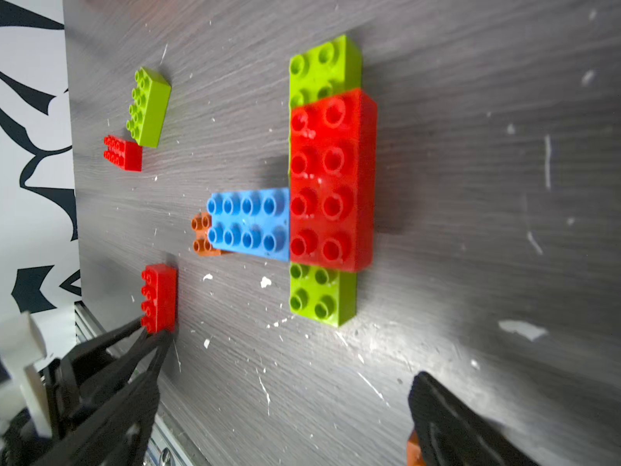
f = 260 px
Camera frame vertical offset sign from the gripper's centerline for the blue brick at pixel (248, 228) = up
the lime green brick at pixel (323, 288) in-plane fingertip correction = right by 0.7 inches / up by 0.3 inches
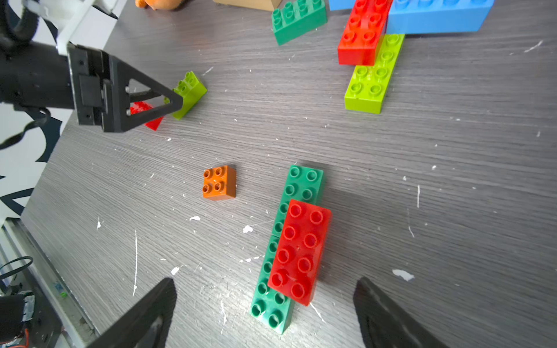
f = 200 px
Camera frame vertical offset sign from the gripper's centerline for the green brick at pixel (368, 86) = up
